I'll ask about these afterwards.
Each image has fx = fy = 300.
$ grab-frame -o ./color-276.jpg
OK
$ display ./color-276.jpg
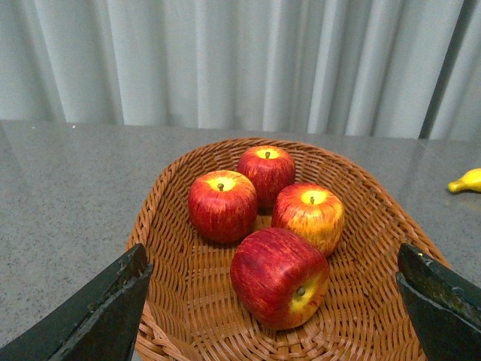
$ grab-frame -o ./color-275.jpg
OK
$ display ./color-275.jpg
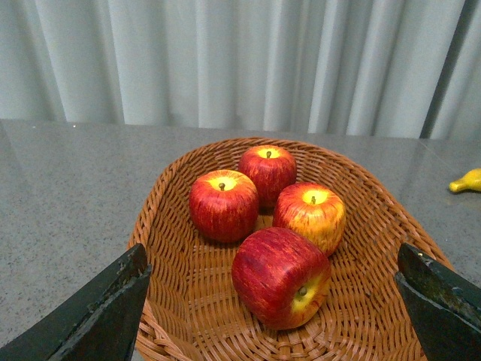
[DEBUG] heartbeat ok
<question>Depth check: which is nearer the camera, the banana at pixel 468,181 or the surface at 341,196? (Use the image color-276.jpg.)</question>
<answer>The surface at 341,196.</answer>
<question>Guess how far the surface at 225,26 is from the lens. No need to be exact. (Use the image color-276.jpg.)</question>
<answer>About 56 cm.</answer>
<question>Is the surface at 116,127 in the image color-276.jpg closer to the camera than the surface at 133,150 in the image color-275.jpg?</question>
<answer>No.</answer>
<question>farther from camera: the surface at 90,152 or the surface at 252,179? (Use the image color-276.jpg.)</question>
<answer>The surface at 90,152.</answer>
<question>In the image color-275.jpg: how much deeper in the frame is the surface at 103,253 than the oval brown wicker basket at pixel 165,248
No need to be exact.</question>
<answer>About 5 cm.</answer>
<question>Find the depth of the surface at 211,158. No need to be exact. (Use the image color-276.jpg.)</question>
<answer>About 40 cm.</answer>
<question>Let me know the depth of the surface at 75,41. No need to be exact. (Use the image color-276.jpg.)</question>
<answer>About 59 cm.</answer>
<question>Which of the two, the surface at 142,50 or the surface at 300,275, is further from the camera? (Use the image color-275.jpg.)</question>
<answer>The surface at 142,50.</answer>
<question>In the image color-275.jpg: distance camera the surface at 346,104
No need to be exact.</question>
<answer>About 65 cm.</answer>
